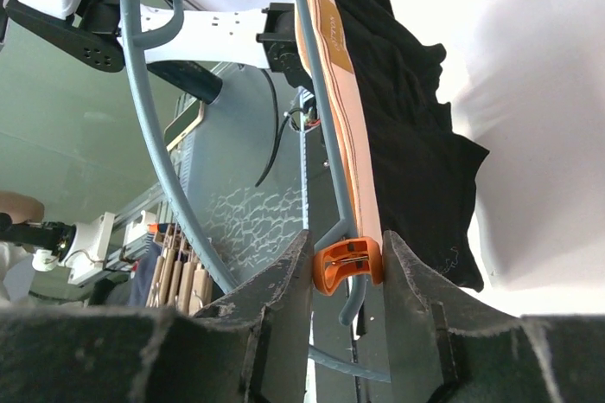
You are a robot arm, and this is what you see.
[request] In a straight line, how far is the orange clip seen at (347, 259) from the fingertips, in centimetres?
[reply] roughly 2.1 cm
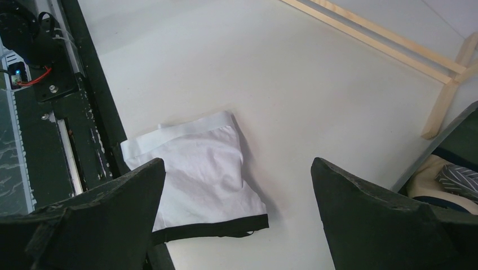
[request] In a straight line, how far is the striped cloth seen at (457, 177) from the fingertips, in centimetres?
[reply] roughly 35.6 cm
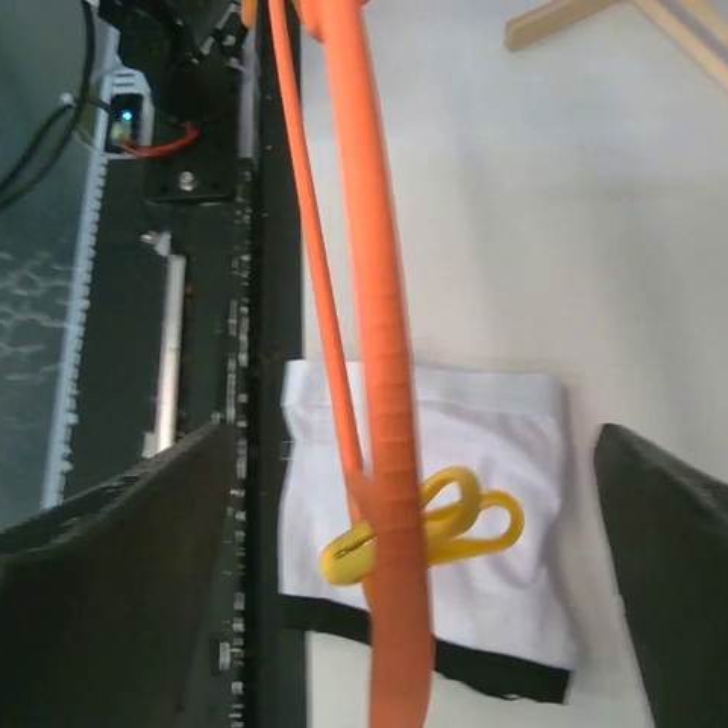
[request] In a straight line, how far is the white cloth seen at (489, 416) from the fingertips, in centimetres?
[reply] roughly 26.6 cm
